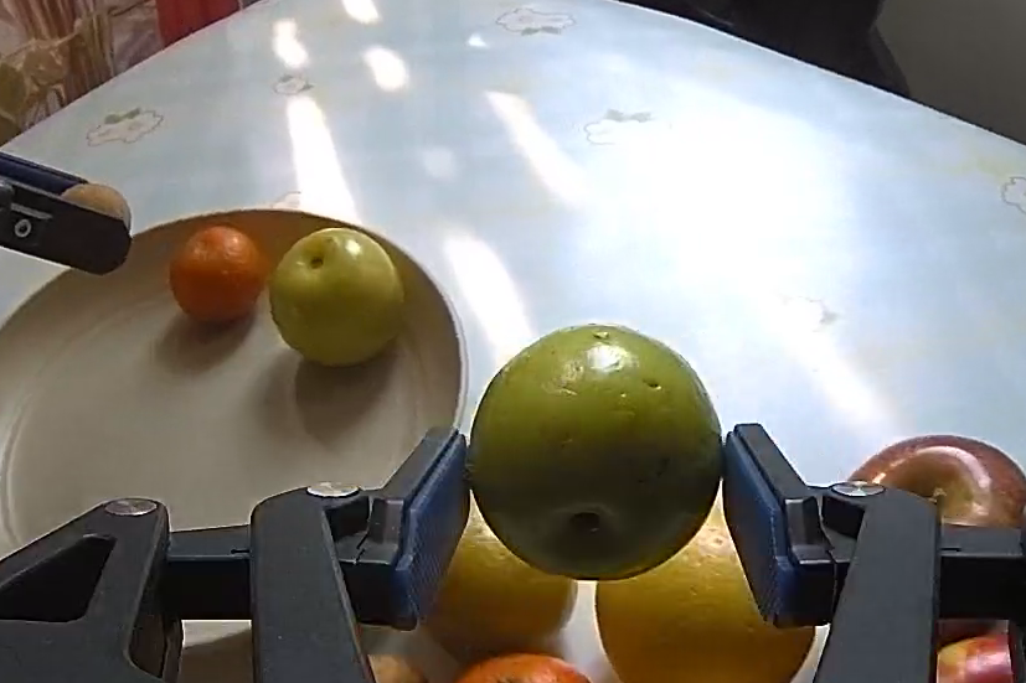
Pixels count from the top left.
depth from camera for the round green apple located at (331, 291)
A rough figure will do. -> 303 mm
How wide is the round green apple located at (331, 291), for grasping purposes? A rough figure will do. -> 47 mm
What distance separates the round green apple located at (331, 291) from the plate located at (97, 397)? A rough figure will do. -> 108 mm
